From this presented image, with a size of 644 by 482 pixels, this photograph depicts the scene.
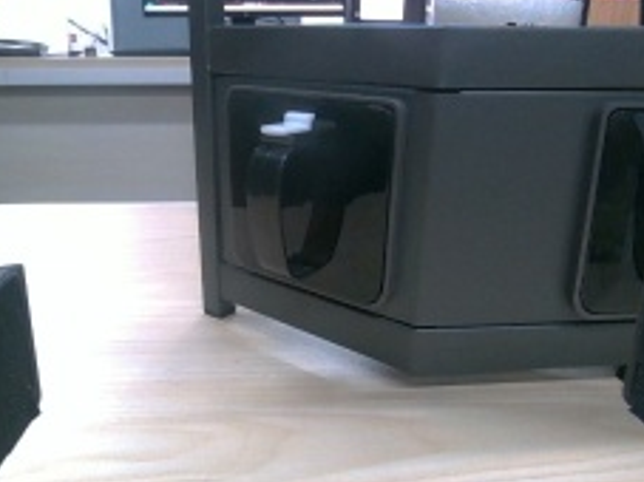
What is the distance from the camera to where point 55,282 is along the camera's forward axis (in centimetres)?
29.7

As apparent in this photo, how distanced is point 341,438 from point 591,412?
0.268 feet

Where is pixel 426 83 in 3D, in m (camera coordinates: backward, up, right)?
(-0.174, 0.044, 0.029)

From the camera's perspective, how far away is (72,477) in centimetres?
15.3

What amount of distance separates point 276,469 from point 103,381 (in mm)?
75

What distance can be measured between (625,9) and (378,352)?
7.381ft

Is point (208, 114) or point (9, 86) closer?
point (208, 114)

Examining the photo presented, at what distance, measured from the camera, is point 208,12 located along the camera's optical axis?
21.3 centimetres

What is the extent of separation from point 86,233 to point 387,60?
0.899 ft

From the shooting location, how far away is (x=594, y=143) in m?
0.19

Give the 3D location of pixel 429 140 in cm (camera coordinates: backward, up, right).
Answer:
(-17.6, 2.8, 3.0)

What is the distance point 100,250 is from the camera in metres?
0.35

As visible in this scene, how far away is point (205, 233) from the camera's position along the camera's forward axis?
241mm

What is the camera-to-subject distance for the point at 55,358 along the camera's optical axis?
0.22m

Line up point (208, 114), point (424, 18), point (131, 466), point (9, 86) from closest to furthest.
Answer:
1. point (131, 466)
2. point (208, 114)
3. point (424, 18)
4. point (9, 86)

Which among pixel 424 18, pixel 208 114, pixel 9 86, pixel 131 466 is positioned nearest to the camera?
pixel 131 466

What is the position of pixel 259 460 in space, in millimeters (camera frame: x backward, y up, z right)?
(-166, -60, -17)

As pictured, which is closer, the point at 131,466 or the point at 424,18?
the point at 131,466

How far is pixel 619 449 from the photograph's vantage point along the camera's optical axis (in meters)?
0.18

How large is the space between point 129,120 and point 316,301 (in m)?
1.43

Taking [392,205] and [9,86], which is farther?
[9,86]

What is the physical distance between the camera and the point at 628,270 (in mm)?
200

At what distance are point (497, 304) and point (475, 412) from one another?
0.113 feet
